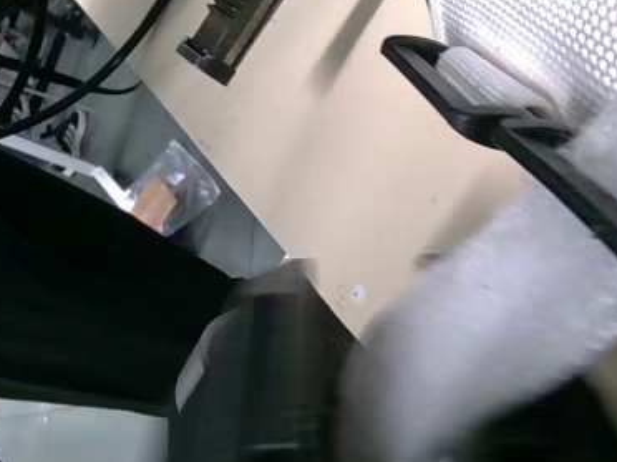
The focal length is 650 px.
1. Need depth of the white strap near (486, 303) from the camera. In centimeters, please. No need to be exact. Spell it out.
Six centimetres
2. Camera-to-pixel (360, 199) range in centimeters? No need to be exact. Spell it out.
Seventeen centimetres
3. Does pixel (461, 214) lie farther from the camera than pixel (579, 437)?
Yep
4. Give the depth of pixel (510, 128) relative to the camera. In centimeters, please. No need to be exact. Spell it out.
Seven centimetres
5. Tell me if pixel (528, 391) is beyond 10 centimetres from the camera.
Nope
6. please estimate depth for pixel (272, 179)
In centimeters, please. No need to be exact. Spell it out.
Twenty centimetres
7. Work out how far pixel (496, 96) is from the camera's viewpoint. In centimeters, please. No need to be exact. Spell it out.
Eight centimetres
